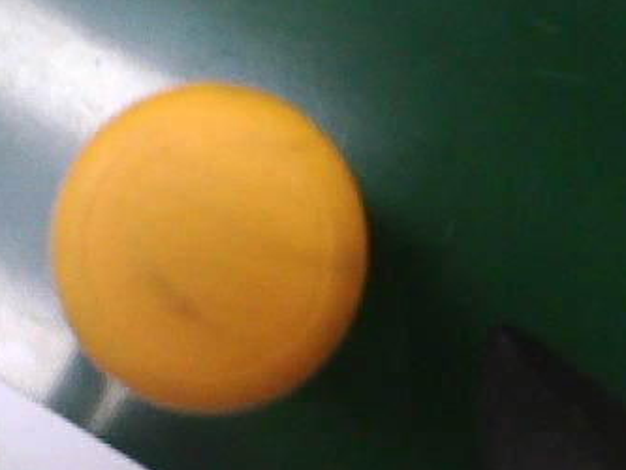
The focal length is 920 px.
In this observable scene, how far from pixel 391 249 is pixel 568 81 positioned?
0.047 meters

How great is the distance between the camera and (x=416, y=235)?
18.3 cm

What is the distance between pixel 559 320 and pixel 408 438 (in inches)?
1.44

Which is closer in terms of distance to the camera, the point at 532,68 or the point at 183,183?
the point at 183,183

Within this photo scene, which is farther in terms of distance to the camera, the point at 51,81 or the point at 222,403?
the point at 51,81

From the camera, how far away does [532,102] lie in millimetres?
184

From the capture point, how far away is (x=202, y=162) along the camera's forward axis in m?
0.109

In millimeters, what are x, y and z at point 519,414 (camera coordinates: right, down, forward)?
(22, 19, 105)

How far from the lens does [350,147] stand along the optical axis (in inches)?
7.17

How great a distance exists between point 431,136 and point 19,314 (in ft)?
0.289

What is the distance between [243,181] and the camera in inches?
4.29

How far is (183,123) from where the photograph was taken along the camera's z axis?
11.0 centimetres

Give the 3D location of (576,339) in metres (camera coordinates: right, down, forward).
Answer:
(0.050, 0.019, 0.185)

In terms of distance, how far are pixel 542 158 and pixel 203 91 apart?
9.1 centimetres

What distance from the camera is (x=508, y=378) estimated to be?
107mm

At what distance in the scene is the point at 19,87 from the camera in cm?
17.9

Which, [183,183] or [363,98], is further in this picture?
[363,98]

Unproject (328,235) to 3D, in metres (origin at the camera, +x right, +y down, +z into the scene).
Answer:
(0.002, 0.000, 0.110)

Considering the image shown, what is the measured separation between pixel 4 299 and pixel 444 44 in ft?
0.328

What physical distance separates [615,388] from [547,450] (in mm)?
94

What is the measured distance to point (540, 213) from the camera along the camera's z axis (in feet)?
0.605
